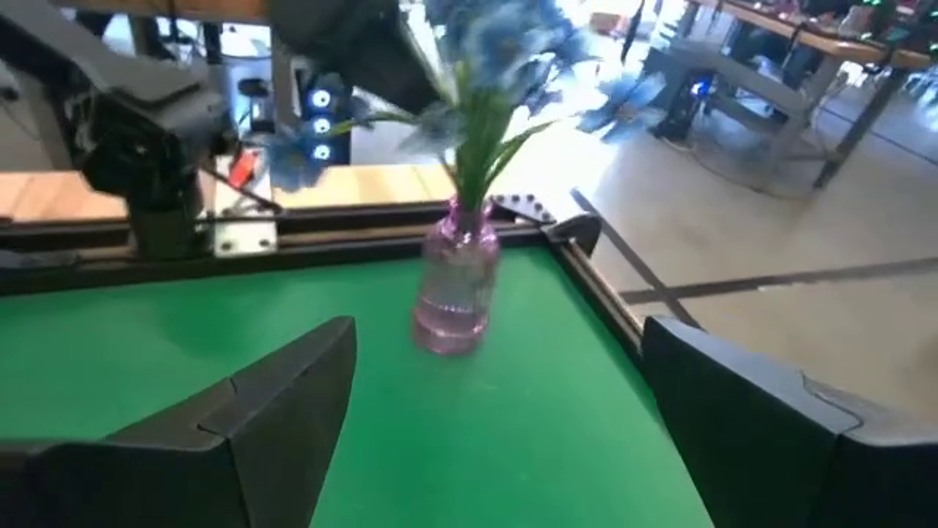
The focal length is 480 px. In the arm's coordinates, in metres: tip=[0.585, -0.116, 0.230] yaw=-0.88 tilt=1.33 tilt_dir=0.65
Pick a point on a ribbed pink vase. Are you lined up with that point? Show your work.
Ribbed pink vase: at (460, 244)
Where the gripper would land, going straight down: below the picture
Gap right in the picture ~ 0.002 m
Gap up in the picture ~ 0.205 m
Picture right, in the arm's axes = (cos(yaw), sin(yaw)) = (cos(-0.88), sin(-0.88)) = (0.637, -0.771)
Picture up, in the arm's axes = (-sin(yaw), cos(yaw)) = (0.771, 0.637)
Move = gap right * picture right + gap up * picture up = 0.002 * (0.637, -0.771) + 0.205 * (0.771, 0.637) = (0.159, 0.129) m
Target = tip + move = (0.585, -0.116) + (0.159, 0.129) = (0.744, 0.013) m
Length of the move = sqrt(0.159**2 + 0.129**2) = 0.205 m
Lined up (within 0.02 m)? 0.205 >= 0.02, so no
